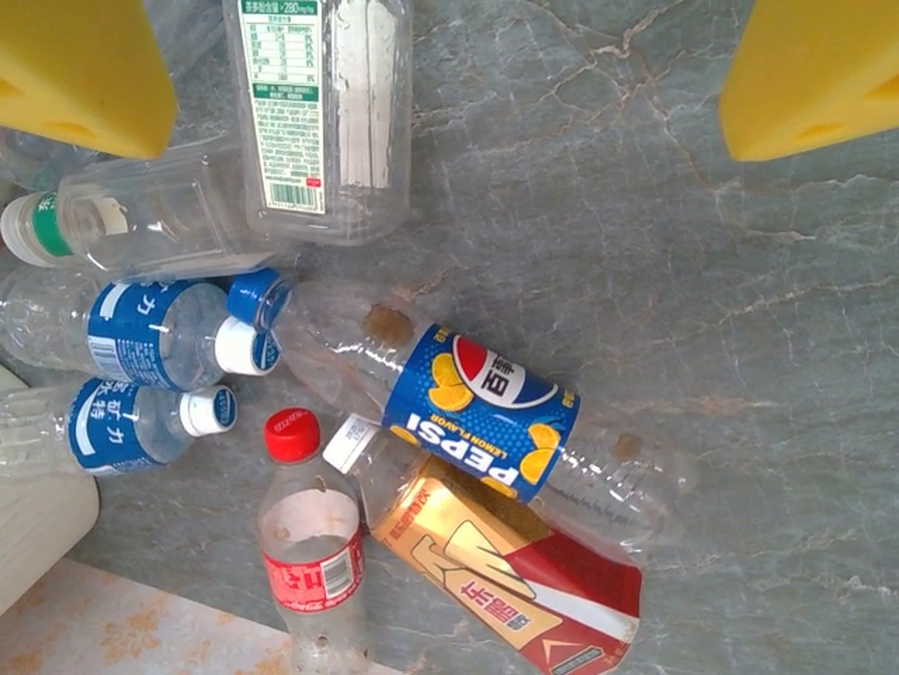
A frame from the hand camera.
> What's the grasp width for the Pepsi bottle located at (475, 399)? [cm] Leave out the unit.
5.3
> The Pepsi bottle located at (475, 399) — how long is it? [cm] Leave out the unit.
23.1
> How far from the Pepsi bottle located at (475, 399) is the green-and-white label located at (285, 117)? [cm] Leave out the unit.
13.2
